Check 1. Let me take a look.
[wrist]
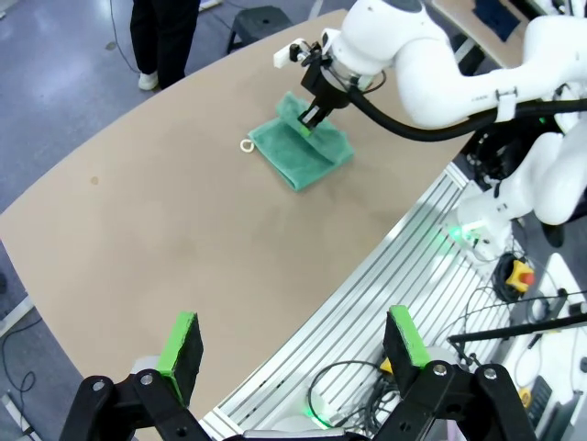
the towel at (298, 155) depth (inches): 28
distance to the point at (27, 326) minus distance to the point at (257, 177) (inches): 19
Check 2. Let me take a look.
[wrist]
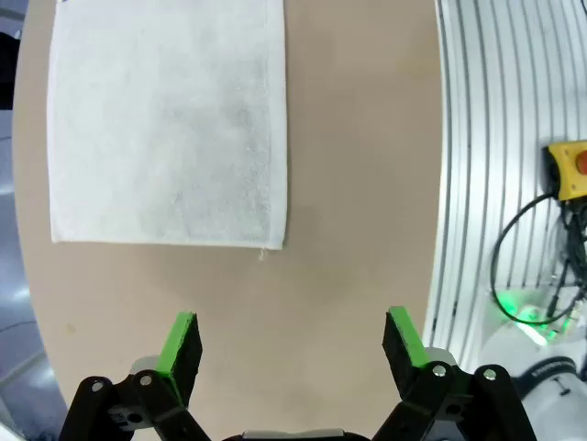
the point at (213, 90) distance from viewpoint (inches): 13
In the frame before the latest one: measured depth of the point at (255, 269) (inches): 25
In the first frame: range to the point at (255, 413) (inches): 26
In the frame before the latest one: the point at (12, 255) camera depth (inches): 20
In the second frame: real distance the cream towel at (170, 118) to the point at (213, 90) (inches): 2
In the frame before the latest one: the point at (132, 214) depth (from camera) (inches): 24
